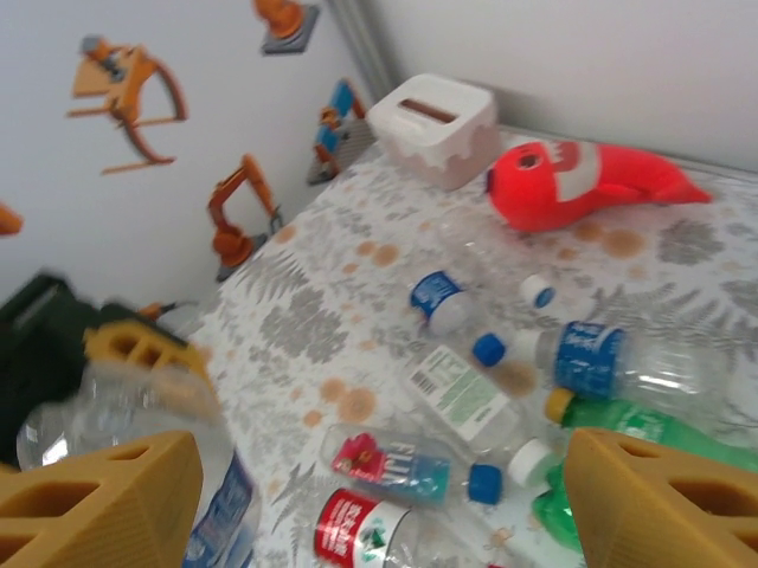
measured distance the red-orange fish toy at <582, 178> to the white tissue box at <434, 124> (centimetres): 23.2
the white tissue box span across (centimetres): 17.0
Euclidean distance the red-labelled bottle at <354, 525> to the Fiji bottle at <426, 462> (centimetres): 7.7
